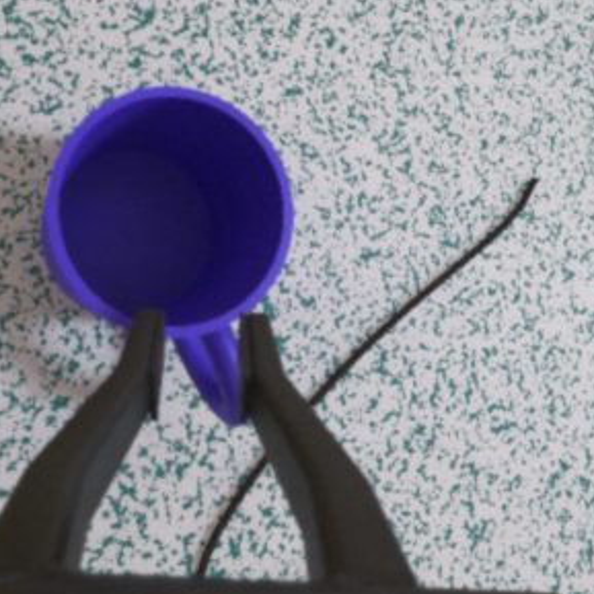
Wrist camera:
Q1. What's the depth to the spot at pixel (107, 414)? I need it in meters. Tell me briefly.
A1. Roughly 0.111 m from the viewpoint.

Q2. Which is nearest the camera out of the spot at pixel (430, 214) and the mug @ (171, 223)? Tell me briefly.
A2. Closer: the mug @ (171, 223)

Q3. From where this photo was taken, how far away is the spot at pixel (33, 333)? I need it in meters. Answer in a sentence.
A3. It's about 0.219 m away.

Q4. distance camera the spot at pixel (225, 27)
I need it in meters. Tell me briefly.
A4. 0.248 m or so.

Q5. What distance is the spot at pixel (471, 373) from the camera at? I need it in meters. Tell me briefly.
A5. 0.300 m or so.

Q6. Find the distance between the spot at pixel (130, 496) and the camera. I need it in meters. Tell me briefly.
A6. About 0.236 m.

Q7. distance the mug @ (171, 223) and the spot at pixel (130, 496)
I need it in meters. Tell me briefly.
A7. Estimated: 0.104 m.

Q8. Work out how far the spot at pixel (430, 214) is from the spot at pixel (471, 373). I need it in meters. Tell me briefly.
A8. roughly 0.073 m

